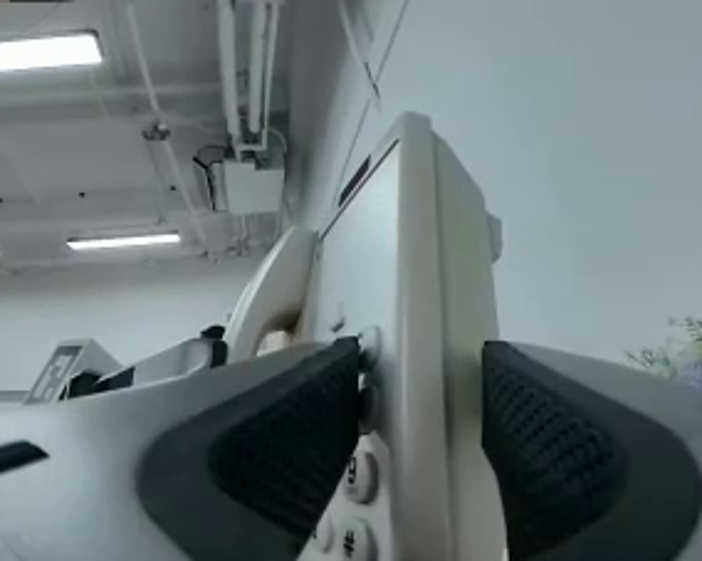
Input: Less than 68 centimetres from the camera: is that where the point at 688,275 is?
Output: Yes
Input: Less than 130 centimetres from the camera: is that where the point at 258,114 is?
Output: No
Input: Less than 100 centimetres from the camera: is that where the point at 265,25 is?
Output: No
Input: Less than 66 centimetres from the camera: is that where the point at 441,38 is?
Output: No
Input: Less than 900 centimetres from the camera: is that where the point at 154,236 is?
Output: Yes
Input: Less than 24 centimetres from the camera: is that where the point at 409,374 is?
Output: Yes
